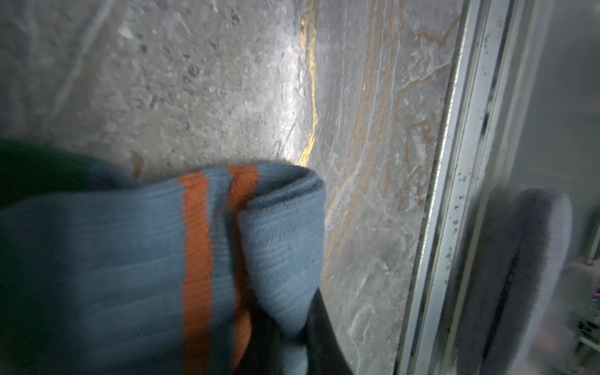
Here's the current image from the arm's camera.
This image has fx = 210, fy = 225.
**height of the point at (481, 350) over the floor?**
26mm.

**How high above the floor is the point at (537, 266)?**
38mm.

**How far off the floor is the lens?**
78mm.

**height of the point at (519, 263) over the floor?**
31mm.

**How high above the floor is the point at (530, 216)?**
29mm.

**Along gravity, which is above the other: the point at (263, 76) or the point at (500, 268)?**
The point at (500, 268).

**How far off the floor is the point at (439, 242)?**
0mm.

